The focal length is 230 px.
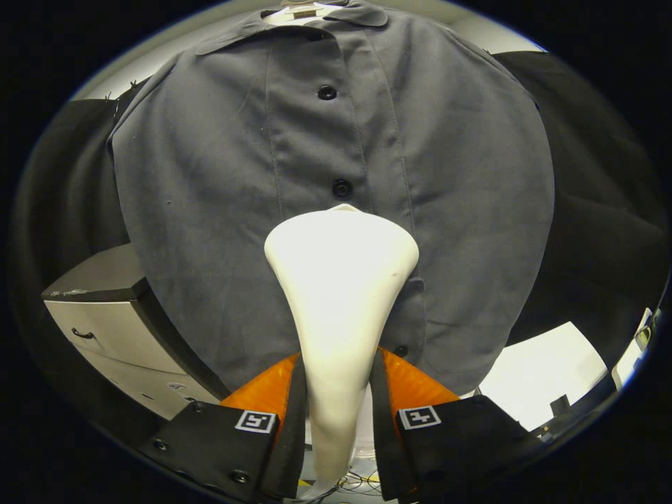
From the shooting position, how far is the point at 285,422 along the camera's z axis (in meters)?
0.061

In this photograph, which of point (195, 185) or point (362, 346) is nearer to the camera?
point (362, 346)

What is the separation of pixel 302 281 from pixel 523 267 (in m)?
0.217

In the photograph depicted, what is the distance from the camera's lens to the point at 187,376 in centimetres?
23.2

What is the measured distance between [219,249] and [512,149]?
29.3cm

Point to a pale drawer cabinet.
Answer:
(108, 336)

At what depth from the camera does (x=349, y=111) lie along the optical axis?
0.491 ft

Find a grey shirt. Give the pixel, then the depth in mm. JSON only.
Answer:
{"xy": [333, 175], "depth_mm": 167}

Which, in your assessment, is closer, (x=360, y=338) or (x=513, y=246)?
(x=360, y=338)

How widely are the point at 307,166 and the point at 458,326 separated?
0.220 m

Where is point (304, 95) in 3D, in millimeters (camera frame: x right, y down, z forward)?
(-26, -148, 144)

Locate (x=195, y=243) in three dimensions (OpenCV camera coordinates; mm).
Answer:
(-124, -10, 177)

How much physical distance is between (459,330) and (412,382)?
145 millimetres

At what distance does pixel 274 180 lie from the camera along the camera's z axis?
16.8cm

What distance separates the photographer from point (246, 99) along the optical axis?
0.144m

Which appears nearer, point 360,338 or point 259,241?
point 360,338

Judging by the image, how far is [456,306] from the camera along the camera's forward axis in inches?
7.62

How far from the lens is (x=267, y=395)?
0.263ft

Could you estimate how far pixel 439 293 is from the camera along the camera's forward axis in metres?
0.193
